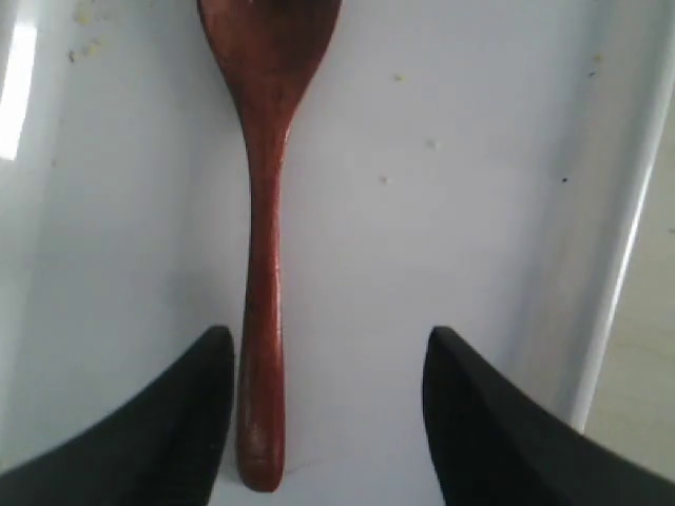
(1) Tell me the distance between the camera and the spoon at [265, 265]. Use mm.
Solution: 152
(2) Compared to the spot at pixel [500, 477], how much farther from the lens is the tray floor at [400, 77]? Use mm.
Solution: 93
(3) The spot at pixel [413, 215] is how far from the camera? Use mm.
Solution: 169
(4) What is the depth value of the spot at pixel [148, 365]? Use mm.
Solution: 166
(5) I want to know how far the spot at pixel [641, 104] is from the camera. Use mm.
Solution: 171
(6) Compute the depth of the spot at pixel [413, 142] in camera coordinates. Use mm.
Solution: 168
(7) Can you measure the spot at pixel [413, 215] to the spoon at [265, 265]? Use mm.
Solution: 51
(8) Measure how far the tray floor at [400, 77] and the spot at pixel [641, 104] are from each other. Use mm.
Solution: 79
